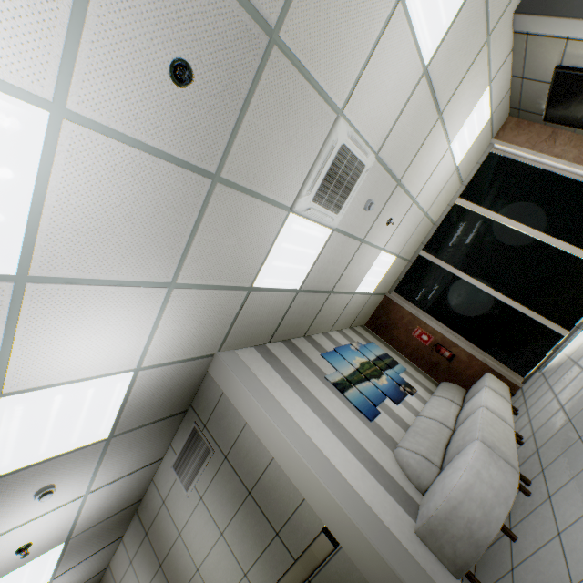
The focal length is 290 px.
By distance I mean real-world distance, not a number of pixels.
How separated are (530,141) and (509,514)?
21.5ft

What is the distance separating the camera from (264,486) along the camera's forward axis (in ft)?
10.5

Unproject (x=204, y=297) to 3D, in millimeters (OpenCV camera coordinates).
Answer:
(-880, 60, 2949)

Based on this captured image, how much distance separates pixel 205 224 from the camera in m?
2.45

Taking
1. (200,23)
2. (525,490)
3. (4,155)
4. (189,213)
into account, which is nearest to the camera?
(4,155)

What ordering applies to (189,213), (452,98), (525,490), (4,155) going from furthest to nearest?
(452,98) > (525,490) > (189,213) > (4,155)

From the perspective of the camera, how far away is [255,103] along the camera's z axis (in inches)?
84.2

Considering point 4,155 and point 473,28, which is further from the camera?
point 473,28

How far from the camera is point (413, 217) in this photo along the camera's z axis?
5.65m

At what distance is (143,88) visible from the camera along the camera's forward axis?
5.38 ft

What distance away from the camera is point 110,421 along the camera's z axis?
10.0 ft

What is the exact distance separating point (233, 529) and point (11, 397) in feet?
9.19

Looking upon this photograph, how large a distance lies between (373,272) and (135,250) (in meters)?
4.73

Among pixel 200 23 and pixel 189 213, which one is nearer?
pixel 200 23

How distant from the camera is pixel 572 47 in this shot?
3.91m

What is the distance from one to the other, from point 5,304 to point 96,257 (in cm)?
56

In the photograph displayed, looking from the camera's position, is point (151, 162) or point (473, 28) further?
point (473, 28)

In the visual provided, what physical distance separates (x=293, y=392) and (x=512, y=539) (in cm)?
244

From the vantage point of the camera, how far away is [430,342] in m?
6.85

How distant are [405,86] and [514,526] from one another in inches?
180

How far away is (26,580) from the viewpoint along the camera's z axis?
3.70 m

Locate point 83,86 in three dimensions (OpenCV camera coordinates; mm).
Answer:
(-1048, -1034, 1468)

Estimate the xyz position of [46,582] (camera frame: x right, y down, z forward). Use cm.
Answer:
(-342, 406, 407)
